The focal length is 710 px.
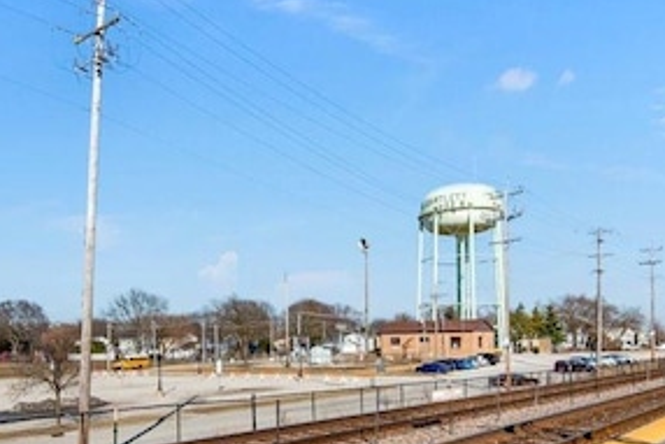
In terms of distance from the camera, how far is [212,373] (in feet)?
229

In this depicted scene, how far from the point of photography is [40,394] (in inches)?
1645

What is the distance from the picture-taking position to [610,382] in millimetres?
37578

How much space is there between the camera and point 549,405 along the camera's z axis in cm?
2711

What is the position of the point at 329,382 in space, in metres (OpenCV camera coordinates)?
(-0.39, 11.77, 50.43)

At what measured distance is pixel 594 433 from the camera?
16148 mm

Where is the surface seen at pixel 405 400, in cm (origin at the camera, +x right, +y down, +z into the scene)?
(316, 816, 3165)

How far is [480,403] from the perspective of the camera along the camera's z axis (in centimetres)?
2534

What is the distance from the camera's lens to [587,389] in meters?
34.4

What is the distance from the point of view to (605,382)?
37089 millimetres

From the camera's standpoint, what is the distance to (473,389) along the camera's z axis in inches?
1494
